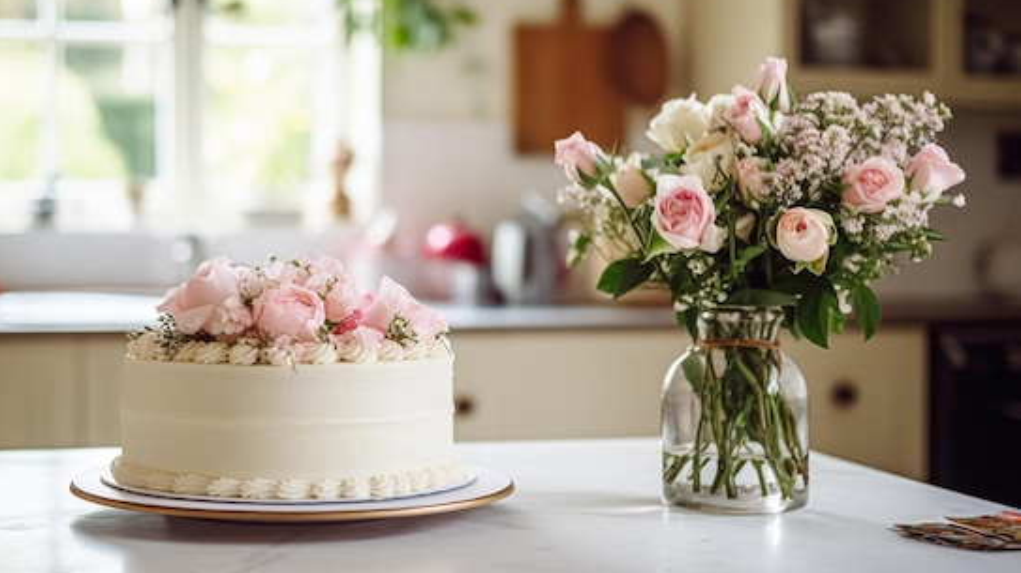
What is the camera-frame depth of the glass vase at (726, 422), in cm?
156.2
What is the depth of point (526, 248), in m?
3.936
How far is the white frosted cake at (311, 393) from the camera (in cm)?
147.6
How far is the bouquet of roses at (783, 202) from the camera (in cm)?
152.6
